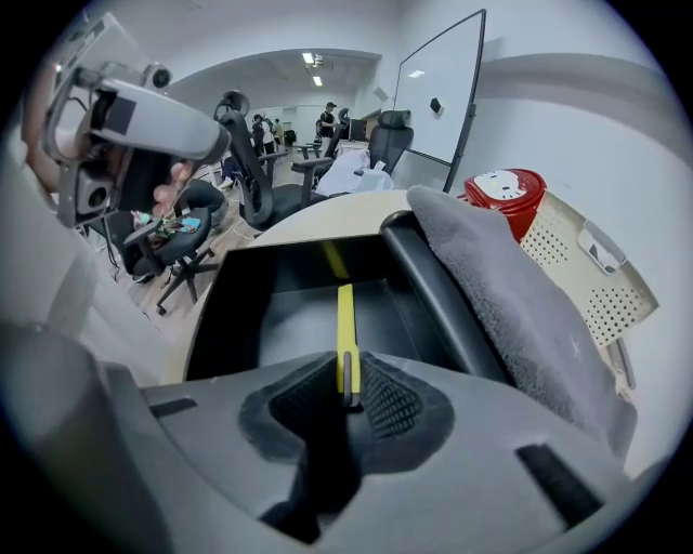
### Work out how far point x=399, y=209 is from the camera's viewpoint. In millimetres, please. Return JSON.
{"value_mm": 322}

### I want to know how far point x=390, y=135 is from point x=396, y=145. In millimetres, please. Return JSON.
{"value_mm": 140}

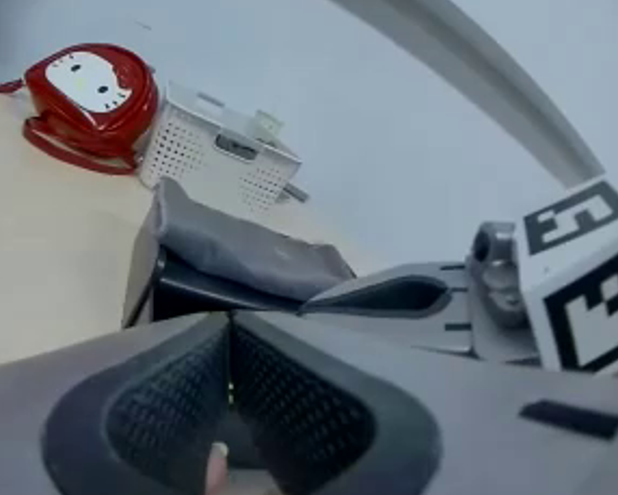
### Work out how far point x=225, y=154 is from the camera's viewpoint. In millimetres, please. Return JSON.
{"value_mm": 458}

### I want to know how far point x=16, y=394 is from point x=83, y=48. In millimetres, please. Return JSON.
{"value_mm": 568}

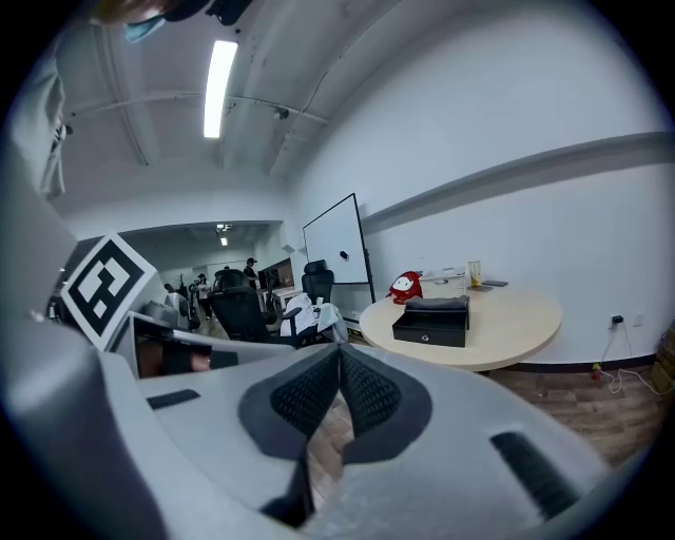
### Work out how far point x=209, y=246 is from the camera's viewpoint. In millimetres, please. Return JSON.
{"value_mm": 4474}

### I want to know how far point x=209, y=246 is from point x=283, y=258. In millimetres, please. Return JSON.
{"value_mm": 2996}

